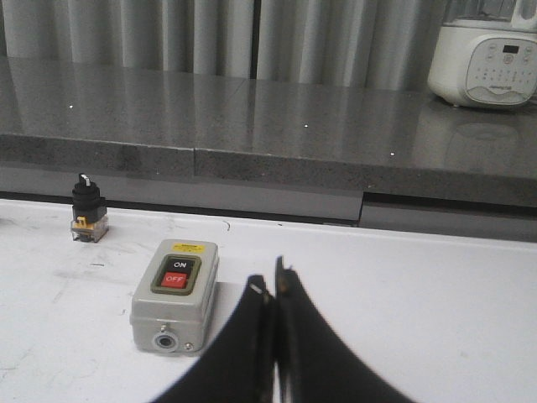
How wide is the switch box, for grasping purposes, in cm? Format: JSON
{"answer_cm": 6.3}
What is the real-world size of the switch box at its longest, in cm? Format: JSON
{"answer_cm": 10.4}
